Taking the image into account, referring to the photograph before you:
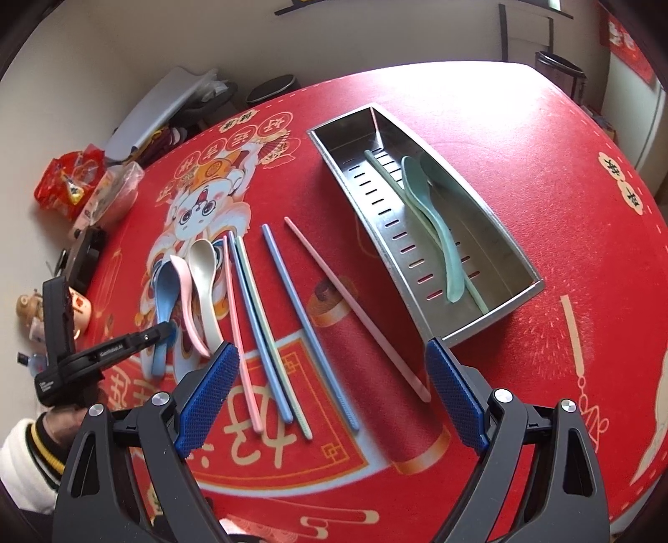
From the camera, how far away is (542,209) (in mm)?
186

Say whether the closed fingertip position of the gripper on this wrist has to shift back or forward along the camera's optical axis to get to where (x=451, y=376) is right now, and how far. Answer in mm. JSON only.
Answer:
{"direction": "back", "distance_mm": 43}

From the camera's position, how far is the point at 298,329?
8.55 inches

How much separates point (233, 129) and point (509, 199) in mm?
512

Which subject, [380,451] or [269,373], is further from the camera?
[269,373]

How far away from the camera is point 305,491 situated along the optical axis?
153 mm

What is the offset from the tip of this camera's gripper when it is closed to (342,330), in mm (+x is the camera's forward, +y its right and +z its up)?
(76, 9, -6)

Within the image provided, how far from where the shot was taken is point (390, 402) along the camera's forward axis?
0.554 ft

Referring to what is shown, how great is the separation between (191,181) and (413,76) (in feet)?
1.511

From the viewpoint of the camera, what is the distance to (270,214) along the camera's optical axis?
29.1 centimetres

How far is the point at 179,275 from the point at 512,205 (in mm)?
358

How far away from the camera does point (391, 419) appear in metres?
0.163

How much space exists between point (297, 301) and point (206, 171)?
1.119ft

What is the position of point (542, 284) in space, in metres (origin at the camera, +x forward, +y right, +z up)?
(0.128, 0.142, -0.004)

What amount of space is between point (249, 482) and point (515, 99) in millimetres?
613

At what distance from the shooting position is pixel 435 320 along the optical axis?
18.3 cm

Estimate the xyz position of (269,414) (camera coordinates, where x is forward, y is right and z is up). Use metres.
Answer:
(0.191, -0.050, -0.115)

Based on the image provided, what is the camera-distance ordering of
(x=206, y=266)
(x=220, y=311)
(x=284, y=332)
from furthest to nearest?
1. (x=206, y=266)
2. (x=220, y=311)
3. (x=284, y=332)

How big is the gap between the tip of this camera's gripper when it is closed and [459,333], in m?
0.077

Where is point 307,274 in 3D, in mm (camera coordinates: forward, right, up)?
(238, -20, 3)

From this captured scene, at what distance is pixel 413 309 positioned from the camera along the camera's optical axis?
0.504 feet

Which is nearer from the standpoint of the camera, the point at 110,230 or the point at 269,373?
the point at 269,373

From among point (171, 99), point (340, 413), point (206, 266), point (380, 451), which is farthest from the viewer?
point (171, 99)

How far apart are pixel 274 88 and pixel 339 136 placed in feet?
2.834

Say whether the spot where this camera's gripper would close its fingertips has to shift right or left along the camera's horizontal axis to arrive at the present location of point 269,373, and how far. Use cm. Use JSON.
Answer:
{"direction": "left", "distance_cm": 5.1}

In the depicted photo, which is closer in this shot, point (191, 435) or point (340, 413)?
point (191, 435)

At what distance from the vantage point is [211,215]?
1.094 ft
